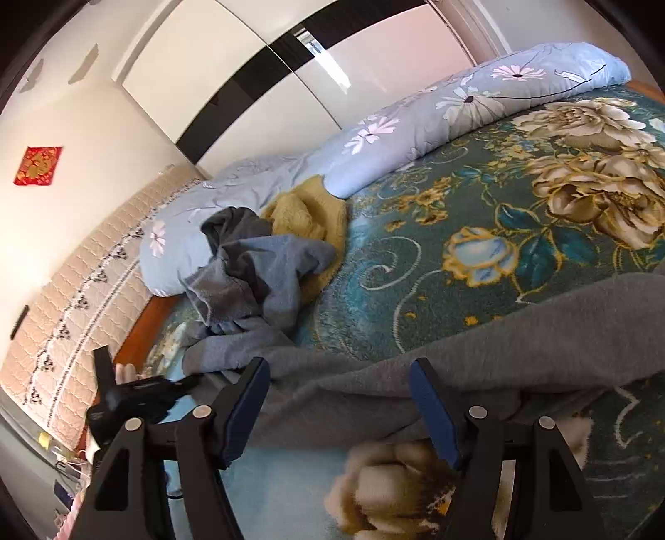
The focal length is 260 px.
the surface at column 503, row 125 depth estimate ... 328 mm
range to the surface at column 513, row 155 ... 261 mm
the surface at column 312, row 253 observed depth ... 320 mm
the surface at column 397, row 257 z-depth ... 284 mm
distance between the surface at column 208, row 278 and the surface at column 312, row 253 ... 141 mm
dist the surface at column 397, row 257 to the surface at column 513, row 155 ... 240 mm
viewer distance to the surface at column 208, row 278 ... 300 mm
